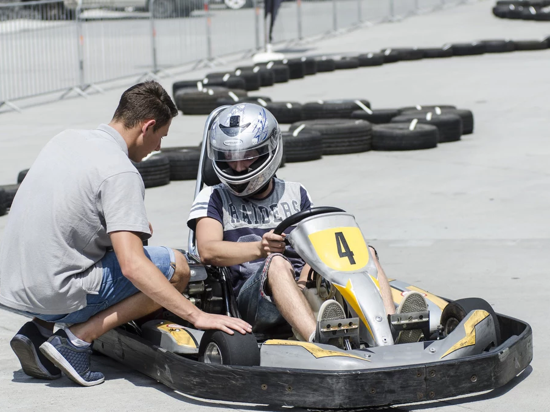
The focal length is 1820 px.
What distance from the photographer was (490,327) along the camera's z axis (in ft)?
22.5

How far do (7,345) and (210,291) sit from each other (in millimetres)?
1025

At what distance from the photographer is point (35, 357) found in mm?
7181

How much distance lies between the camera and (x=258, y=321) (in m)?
7.43

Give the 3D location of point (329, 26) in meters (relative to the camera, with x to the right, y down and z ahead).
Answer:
(1.28, -4.22, 42.71)

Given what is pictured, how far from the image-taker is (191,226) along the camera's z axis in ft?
26.5

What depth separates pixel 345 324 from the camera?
6651mm

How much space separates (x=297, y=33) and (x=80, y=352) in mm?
33663

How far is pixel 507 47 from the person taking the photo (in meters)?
33.8

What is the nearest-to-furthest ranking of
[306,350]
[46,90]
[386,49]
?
1. [306,350]
2. [46,90]
3. [386,49]

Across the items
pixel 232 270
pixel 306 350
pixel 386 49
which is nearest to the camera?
pixel 306 350

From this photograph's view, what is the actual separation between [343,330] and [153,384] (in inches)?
38.6

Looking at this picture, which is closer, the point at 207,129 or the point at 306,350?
the point at 306,350

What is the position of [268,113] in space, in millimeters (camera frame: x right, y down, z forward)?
(-28, -411, 8060)

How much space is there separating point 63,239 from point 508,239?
531 centimetres

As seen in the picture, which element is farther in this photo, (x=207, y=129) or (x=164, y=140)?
(x=164, y=140)

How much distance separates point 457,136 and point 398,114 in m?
1.58

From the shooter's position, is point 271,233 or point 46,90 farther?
point 46,90

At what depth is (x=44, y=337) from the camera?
7.38 m

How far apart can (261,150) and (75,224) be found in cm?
119

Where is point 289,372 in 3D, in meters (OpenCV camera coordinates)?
(0.05, 0.58, 6.29)

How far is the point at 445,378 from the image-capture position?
20.7 feet

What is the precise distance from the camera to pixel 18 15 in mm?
25879
